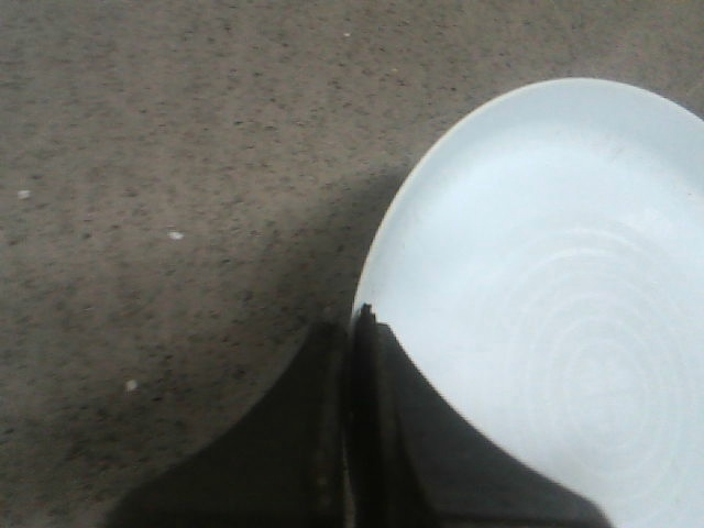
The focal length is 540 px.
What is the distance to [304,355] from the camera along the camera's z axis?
10.4 centimetres

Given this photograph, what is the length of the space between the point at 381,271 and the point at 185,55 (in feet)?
0.54

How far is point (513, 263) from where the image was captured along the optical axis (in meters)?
0.18

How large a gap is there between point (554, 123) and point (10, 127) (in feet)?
0.69

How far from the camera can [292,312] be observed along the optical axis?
0.734 ft

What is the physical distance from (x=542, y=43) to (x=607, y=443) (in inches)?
10.42

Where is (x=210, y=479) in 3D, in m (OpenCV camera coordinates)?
(-0.016, 0.027, 0.062)

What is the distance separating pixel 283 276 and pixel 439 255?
81mm

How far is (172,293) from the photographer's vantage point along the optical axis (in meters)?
0.21

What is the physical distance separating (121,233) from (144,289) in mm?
26

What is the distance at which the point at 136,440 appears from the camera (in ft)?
0.62

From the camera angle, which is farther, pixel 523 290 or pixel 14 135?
pixel 14 135

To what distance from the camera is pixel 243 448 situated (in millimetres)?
70

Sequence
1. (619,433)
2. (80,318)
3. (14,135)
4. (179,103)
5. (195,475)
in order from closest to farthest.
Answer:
(195,475)
(619,433)
(80,318)
(14,135)
(179,103)

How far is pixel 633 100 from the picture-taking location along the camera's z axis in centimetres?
18.0

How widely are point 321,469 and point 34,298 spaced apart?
17.3 cm

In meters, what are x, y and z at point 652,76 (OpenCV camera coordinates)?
(0.203, -0.110, 0.368)

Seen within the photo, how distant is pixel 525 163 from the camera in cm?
18.5

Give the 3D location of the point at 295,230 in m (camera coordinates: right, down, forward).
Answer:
(-0.026, -0.004, 0.240)

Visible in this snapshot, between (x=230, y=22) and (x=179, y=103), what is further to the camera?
(x=230, y=22)

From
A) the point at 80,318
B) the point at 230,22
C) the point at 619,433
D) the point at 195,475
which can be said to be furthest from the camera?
the point at 230,22

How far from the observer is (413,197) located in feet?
0.55

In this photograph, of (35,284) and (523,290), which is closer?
(523,290)
